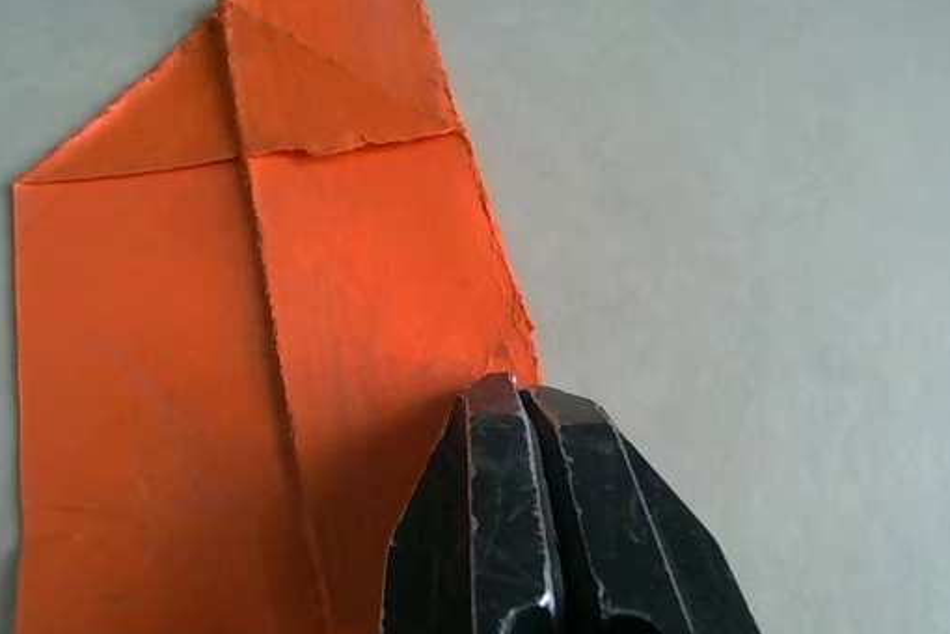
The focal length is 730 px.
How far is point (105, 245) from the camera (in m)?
0.112
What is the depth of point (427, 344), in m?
0.111
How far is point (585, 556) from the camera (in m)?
0.063
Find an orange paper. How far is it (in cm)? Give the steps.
Location: (267, 284)
Opposite edges: (17, 300), (520, 298)
Span in pixels = sqrt((520 - 17)^2 + (300 - 298)^2) = 503 px
Actual span ≈ 7.5 cm
Depth = focal length * actual span / span in pixels = 730 * 7.5 / 503 = 10.9 cm
